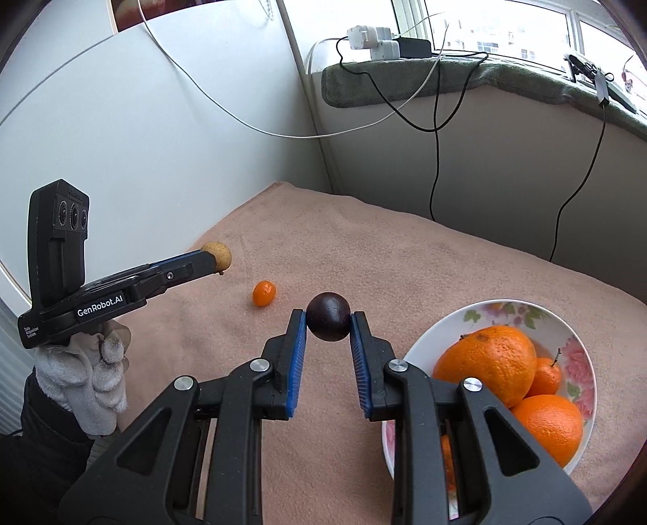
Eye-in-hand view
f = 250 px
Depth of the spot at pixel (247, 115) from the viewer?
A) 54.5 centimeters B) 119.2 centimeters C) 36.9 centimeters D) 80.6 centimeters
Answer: C) 36.9 centimeters
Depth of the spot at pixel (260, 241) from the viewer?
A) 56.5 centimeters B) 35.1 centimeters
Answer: B) 35.1 centimeters
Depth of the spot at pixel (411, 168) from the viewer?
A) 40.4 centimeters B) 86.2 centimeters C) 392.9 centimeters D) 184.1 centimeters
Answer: A) 40.4 centimeters
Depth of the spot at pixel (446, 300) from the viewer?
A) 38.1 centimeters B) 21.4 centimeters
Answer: B) 21.4 centimeters
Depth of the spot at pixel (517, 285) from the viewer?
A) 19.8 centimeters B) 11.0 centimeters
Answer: A) 19.8 centimeters
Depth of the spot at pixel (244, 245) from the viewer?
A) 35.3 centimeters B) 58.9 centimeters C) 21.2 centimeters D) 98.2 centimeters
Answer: A) 35.3 centimeters
